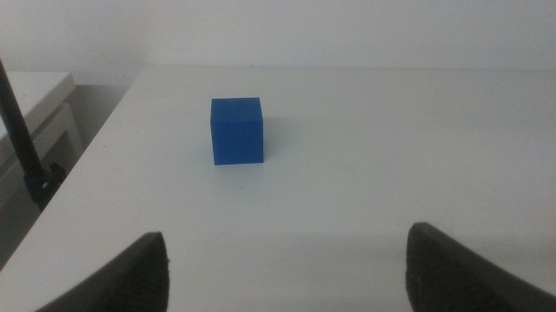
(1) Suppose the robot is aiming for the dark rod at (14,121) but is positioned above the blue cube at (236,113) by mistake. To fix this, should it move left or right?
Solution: left
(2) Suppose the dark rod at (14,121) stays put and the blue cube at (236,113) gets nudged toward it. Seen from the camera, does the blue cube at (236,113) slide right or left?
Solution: left
